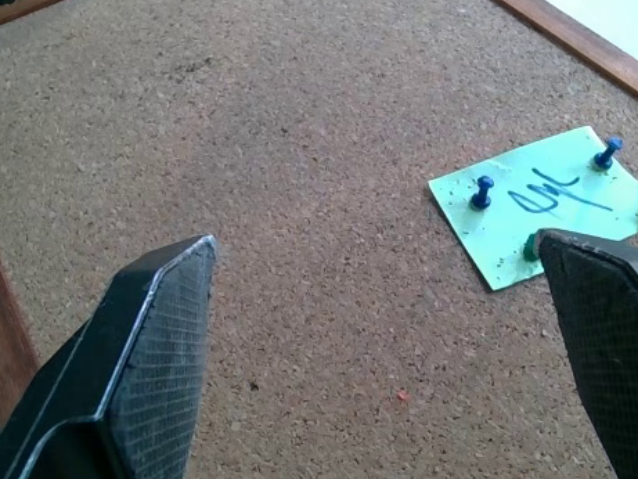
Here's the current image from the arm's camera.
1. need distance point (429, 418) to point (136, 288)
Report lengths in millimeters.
124
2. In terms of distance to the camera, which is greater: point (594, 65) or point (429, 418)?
point (594, 65)
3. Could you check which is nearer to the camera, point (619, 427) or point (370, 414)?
point (619, 427)
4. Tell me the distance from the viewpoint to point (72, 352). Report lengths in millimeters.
67
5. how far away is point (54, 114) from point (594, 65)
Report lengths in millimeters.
253
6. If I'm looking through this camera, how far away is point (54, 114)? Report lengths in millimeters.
251
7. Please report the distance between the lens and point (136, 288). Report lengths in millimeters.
75
